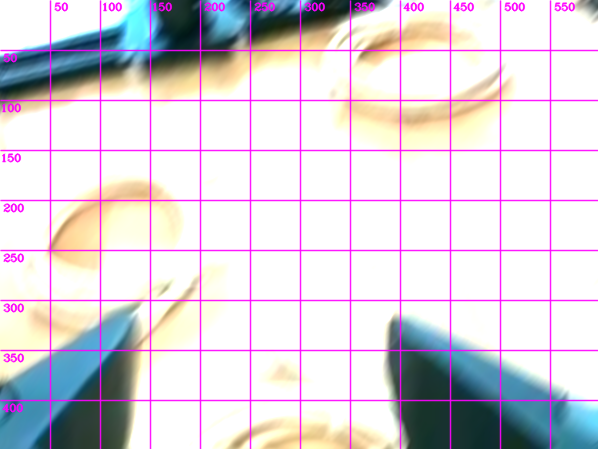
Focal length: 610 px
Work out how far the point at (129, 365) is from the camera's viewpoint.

9.5 centimeters.

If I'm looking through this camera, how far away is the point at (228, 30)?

58.2 centimeters.

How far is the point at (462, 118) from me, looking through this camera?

48.3 centimeters.

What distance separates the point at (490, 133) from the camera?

46.7 centimeters.

